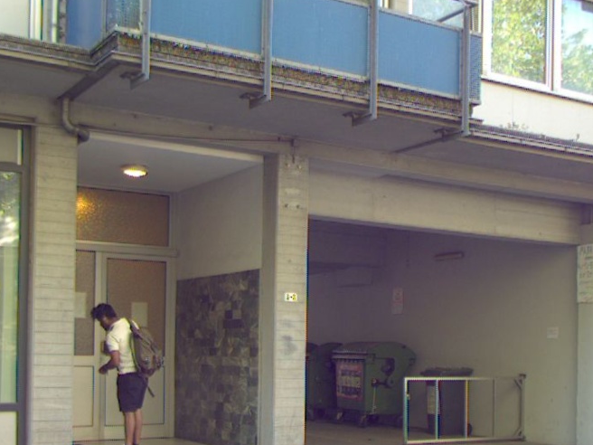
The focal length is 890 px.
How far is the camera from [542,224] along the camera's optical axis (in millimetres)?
12485

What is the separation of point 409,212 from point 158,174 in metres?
3.12

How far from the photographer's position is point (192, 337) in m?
10.7

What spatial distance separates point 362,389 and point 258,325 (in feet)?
19.7

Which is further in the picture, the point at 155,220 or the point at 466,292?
the point at 466,292

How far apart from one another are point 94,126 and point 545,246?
746 cm

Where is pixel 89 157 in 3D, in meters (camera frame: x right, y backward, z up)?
(-2.30, -9.92, 0.67)

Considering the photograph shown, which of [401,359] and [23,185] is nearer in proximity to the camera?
[23,185]

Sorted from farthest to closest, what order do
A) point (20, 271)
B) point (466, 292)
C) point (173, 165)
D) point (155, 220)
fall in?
point (466, 292) > point (155, 220) > point (173, 165) > point (20, 271)

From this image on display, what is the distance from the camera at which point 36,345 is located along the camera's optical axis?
316 inches

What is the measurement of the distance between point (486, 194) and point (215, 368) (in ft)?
14.1

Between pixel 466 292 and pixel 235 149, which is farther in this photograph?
pixel 466 292

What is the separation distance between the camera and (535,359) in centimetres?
1331

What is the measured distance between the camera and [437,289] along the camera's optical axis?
50.5ft

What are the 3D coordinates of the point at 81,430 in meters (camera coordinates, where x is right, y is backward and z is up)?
(-2.65, -10.66, -2.44)

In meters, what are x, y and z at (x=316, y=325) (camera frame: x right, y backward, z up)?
(0.42, -18.43, -2.06)

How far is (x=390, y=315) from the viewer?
16.3 metres

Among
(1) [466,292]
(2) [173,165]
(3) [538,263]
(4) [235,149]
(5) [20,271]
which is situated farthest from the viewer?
(1) [466,292]

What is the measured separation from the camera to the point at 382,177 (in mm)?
11054

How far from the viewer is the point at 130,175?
35.9 ft

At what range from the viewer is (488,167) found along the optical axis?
36.8 feet

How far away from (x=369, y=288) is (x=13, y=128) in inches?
387

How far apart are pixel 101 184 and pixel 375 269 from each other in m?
7.04
